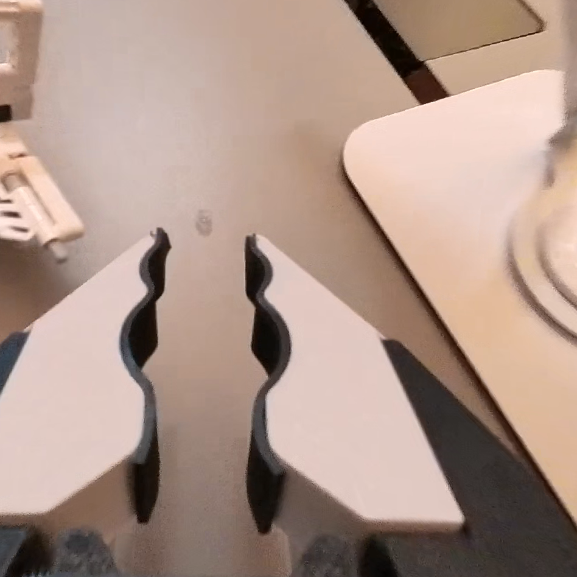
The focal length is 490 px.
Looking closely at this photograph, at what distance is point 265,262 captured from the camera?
0.389 feet

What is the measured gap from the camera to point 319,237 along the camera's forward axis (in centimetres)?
23.4

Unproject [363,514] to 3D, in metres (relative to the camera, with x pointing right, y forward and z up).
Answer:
(0.009, 0.066, -0.029)

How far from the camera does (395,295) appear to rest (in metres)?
0.230

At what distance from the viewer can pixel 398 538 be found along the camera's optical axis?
0.065 metres

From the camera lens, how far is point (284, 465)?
0.071 meters

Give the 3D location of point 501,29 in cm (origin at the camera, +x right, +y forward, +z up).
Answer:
(12.6, 32.6, 16.0)

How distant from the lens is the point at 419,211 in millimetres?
247

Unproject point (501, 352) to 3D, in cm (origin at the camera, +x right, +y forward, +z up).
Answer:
(8.5, 22.3, -2.7)

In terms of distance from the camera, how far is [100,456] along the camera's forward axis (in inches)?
2.64

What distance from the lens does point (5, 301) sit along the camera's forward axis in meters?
0.187

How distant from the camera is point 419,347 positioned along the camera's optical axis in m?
0.221
